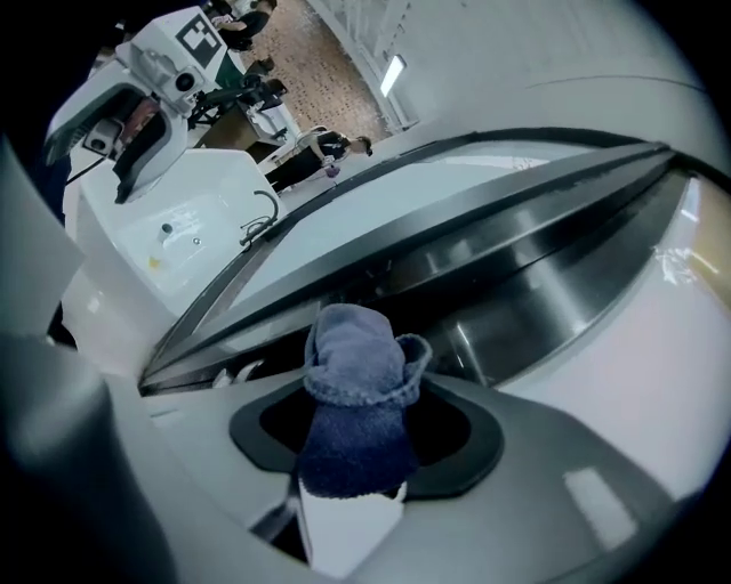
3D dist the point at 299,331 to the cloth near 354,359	9 cm
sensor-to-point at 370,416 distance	6 cm
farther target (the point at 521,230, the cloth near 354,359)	the point at 521,230
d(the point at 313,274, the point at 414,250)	11 cm
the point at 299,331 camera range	15 cm
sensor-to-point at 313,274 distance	18 cm
